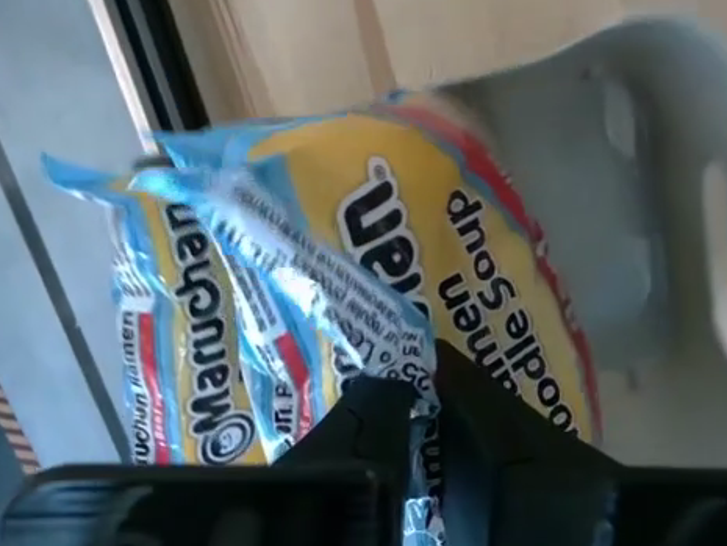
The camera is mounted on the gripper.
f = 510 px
pixel (618, 298) camera distance: 20 centimeters.
estimated 3D distance, pixel (566, 446) to pixel (410, 384): 3 centimeters.
farther from camera (pixel (433, 365) vs pixel (547, 221)): Pixel (547, 221).
viewer distance to pixel (709, 352): 20 centimeters.
viewer distance to pixel (3, 448): 186 centimeters.
distance from camera to pixel (410, 384): 9 centimeters.
